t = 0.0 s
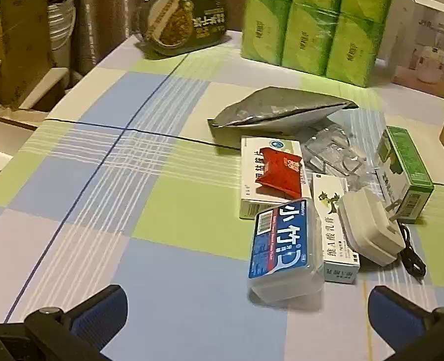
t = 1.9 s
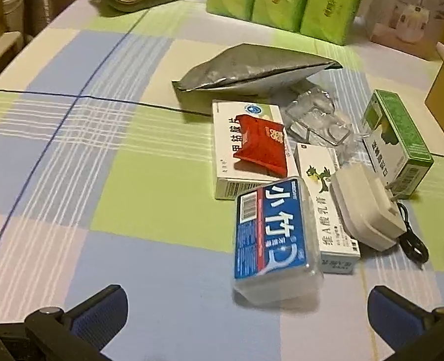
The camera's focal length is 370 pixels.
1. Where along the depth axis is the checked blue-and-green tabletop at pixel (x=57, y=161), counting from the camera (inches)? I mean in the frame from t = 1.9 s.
12.6
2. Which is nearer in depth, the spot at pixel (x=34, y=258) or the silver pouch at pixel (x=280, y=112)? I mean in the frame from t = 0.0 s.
spot at pixel (x=34, y=258)
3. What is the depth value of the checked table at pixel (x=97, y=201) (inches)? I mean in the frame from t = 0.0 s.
14.4
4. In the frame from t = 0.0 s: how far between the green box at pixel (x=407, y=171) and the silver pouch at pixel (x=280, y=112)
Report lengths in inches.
6.5
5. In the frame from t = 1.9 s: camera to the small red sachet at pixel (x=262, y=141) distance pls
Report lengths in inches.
12.0
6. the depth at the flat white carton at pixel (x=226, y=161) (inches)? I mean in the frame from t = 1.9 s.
12.2
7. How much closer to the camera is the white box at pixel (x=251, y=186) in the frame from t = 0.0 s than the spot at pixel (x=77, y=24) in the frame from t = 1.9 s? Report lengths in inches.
6.0
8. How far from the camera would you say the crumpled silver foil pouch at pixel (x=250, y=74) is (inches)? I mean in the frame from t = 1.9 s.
14.7
